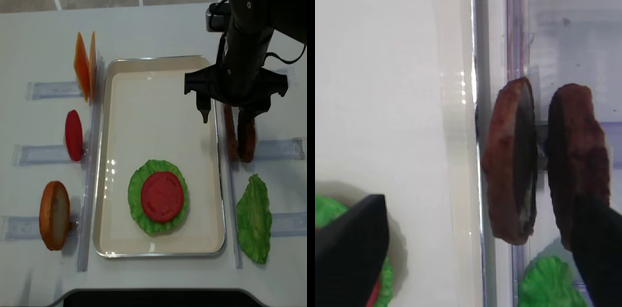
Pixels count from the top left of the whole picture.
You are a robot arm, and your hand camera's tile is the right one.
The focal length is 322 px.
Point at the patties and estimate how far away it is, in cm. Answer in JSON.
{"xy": [509, 168], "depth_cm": 13.8}
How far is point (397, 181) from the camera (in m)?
0.25
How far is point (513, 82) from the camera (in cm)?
17.2
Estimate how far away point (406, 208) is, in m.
0.25
